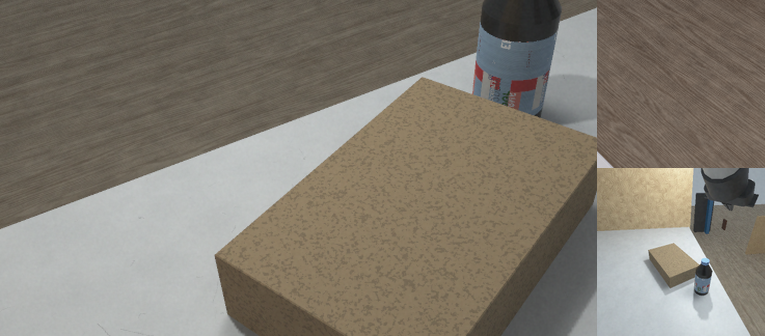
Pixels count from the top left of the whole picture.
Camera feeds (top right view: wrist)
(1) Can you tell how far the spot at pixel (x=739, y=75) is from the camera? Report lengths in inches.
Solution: About 67.0 in
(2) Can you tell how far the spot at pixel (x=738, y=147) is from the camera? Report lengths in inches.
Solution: About 58.3 in
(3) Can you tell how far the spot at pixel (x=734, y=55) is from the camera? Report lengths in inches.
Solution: About 70.0 in
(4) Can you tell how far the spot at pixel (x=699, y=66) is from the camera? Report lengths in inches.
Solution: About 69.1 in
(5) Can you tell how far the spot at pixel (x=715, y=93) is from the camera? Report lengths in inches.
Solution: About 65.1 in
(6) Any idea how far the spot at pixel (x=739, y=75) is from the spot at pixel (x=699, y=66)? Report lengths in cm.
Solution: About 15.8 cm
